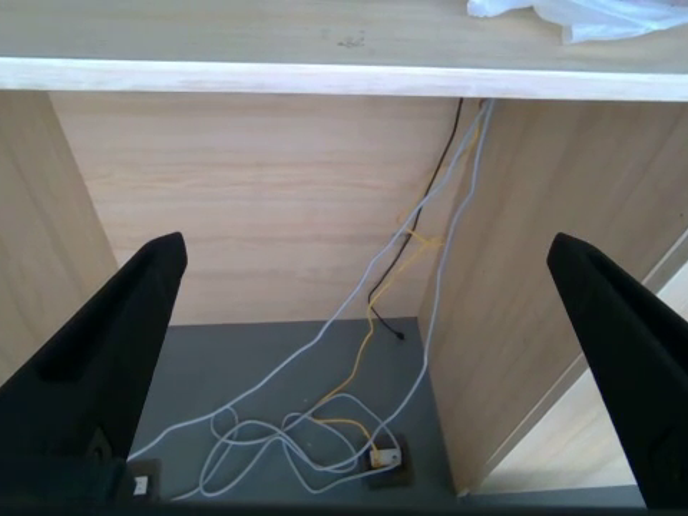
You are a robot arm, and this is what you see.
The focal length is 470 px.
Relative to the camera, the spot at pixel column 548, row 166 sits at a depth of 703 mm.
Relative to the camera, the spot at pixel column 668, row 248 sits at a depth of 488 mm.
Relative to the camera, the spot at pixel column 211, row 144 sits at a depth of 906 mm.
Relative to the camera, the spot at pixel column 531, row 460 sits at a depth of 865 mm.
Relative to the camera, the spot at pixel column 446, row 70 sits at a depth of 254 mm.
